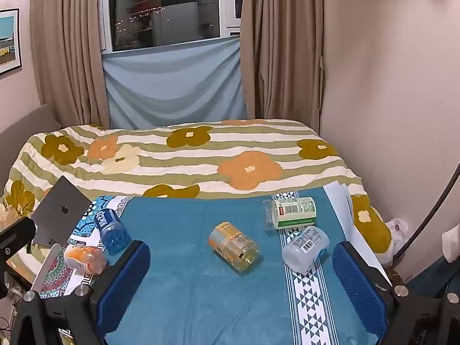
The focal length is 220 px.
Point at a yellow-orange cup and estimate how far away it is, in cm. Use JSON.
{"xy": [234, 245], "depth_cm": 35.6}
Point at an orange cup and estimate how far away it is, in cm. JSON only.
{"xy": [85, 260], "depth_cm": 31.6}
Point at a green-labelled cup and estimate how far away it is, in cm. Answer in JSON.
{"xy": [290, 212], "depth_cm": 41.8}
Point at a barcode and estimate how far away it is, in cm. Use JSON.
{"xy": [305, 247], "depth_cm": 34.2}
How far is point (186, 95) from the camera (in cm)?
149.6
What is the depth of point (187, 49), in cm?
130.2
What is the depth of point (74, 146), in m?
1.090
